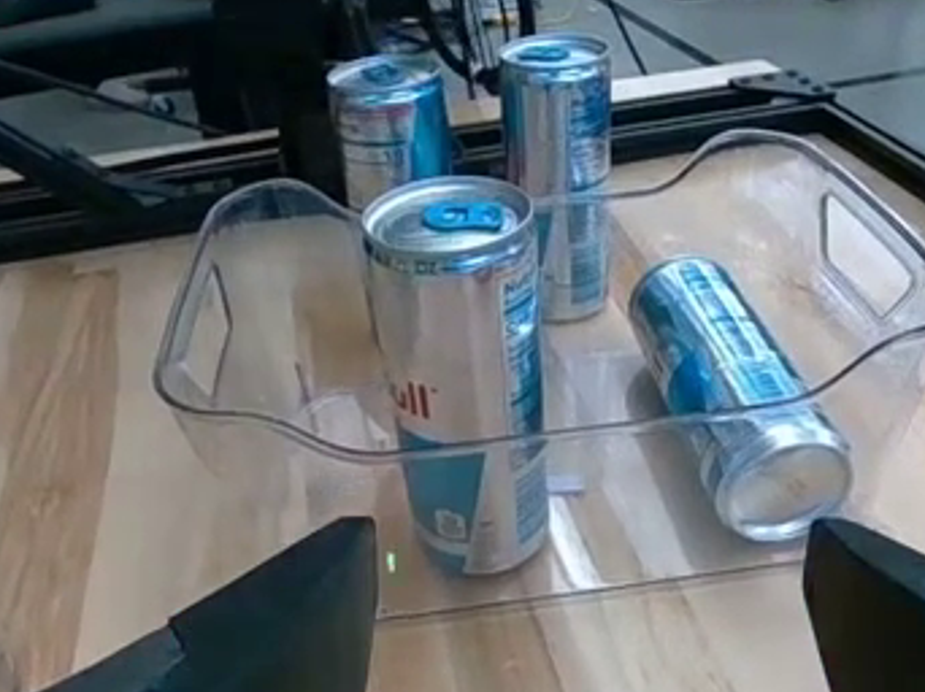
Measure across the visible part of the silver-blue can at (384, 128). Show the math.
True size ≈ 5.0 cm
Edges: (338, 136), (448, 117)
Apparent size = √((448 − 338)² + (136 − 117)²) = 112 px
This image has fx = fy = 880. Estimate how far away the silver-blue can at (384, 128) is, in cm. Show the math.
Depth = focal length × true size ÷ apparent size = 880 × 5.0 ÷ 112 = 39.3 cm
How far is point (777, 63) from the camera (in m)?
3.589
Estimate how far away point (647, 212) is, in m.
0.575
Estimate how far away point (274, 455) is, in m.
0.298
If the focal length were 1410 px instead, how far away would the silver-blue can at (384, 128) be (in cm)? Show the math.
Depth = focal length × true size ÷ apparent size = 1410 × 5.0 ÷ 112 = 62.9 cm
